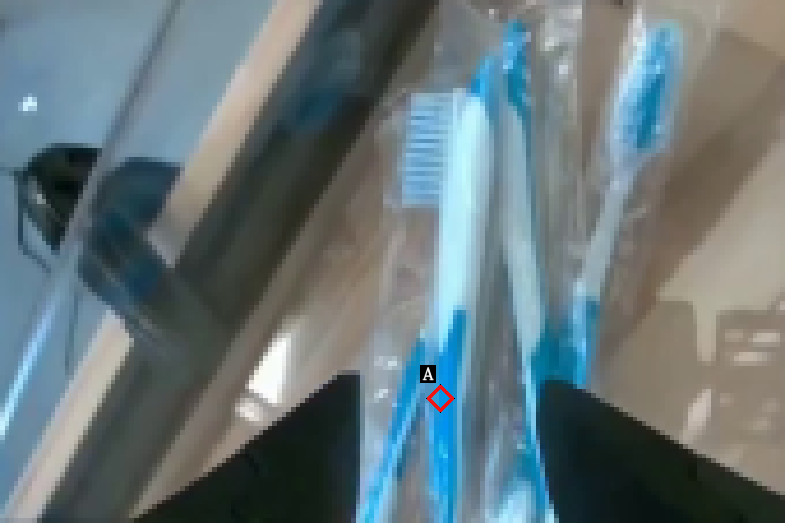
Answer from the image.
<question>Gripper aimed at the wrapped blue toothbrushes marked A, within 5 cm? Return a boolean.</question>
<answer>True</answer>
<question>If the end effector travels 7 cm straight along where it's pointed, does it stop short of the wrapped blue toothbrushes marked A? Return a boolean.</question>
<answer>False</answer>
